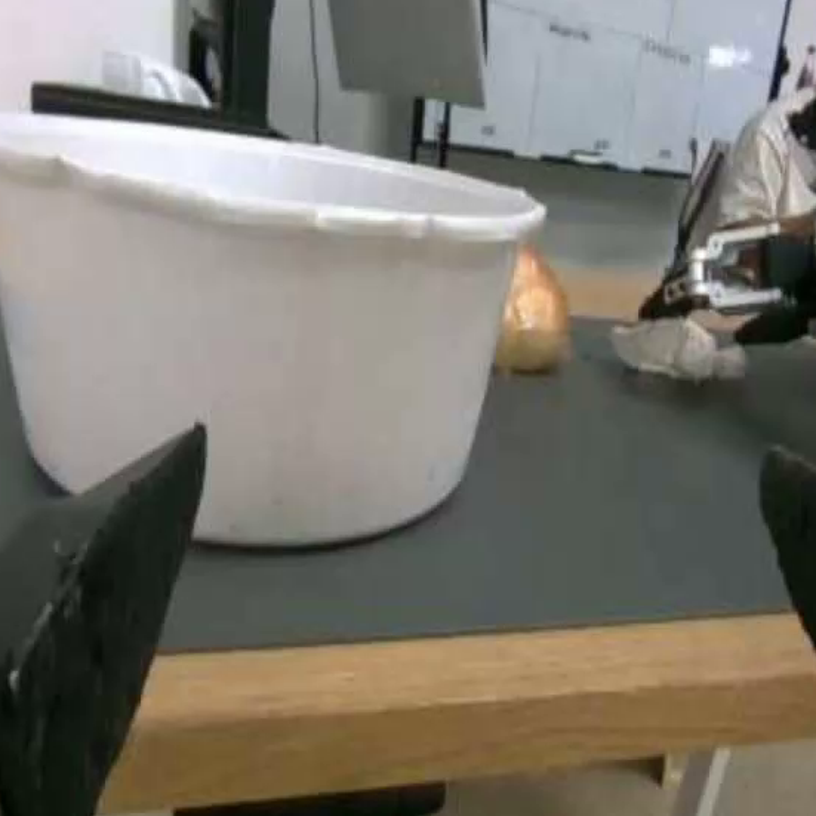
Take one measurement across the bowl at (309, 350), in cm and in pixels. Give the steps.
Real size ≈ 17.3 cm
Edges: (0, 309), (490, 374)
Apparent size = √((490 - 0)² + (374 - 309)²) = 494 px
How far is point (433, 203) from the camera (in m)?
0.370
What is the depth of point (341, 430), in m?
0.235
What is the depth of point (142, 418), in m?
0.228
